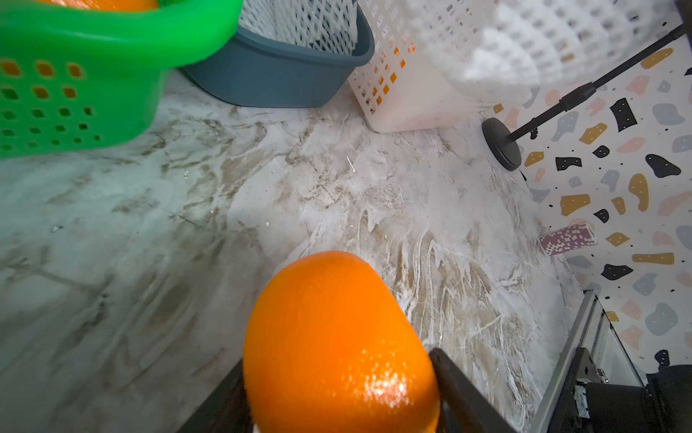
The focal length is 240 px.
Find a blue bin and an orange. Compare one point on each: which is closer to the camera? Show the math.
Blue bin: at (260, 73), depth ~ 15.8 cm
Orange: at (337, 366), depth ~ 6.6 cm
Comparison: 6.6 < 15.8
Answer: orange
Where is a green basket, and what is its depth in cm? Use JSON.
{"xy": [94, 91], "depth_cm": 9.4}
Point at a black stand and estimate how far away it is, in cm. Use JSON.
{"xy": [501, 140], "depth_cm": 48.1}
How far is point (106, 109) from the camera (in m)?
0.105
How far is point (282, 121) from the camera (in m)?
0.210
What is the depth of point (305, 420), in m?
0.062
